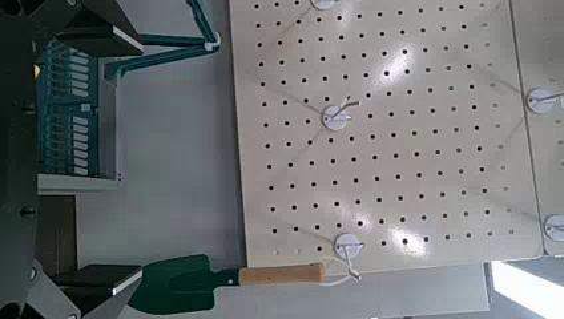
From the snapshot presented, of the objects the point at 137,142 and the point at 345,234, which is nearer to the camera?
the point at 345,234

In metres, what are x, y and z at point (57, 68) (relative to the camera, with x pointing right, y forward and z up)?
(-0.244, 0.309, 0.101)

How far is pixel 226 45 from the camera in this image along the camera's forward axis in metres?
0.44

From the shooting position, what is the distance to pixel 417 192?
0.39m

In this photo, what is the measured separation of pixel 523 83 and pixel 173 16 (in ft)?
1.70

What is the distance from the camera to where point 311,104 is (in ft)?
1.31

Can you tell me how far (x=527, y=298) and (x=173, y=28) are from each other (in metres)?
0.66

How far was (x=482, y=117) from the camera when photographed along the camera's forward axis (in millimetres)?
392

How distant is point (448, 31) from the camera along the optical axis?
0.40 metres

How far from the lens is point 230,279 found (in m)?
0.30

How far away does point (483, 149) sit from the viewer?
0.39 m

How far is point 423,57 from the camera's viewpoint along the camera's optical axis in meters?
0.40

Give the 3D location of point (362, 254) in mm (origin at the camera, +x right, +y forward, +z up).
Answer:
(106, 385, -125)

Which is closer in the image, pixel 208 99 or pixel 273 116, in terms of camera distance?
pixel 273 116

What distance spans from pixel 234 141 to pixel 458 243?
340mm

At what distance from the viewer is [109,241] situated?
424mm

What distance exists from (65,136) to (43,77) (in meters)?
0.07

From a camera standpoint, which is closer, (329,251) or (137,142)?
(329,251)

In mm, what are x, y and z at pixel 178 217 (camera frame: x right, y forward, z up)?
(-153, 423, -82)

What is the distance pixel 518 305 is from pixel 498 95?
0.31 metres

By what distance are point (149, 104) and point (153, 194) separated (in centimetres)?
13.7
